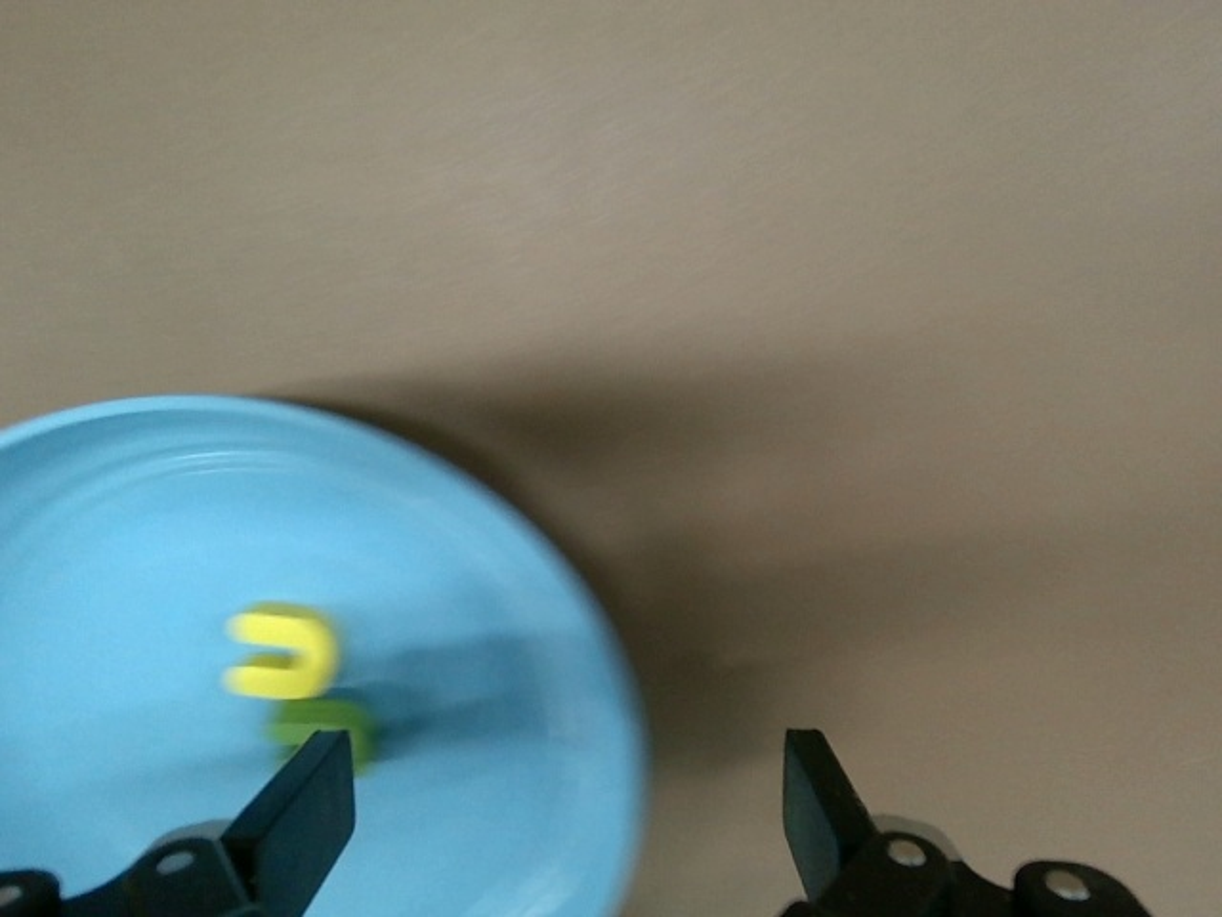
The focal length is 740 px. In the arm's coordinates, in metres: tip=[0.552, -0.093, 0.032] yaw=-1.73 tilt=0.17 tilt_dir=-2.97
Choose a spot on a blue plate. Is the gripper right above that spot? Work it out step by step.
Blue plate: at (573, 652)
Where the gripper would land: (570, 685)
Gap right in the image ≈ 0.002 m
Gap up in the image ≈ 0.009 m
Image right, in the arm's axes = (cos(yaw), sin(yaw)) = (cos(-1.73), sin(-1.73)) = (-0.159, -0.987)
Image up, in the arm's axes = (-sin(yaw), cos(yaw)) = (0.987, -0.159)
Move = gap right · image right + gap up · image up = 0.002 · (-0.159, -0.987) + 0.009 · (0.987, -0.159) = (0.009, -0.003) m
Goal = tip + move = (0.552, -0.093) + (0.009, -0.003) = (0.561, -0.096) m
Length of the move = √(0.009² + (-0.003)²) = 0.009 m
Lined up (within 0.02 m)? 0.009 < 0.02, so yes
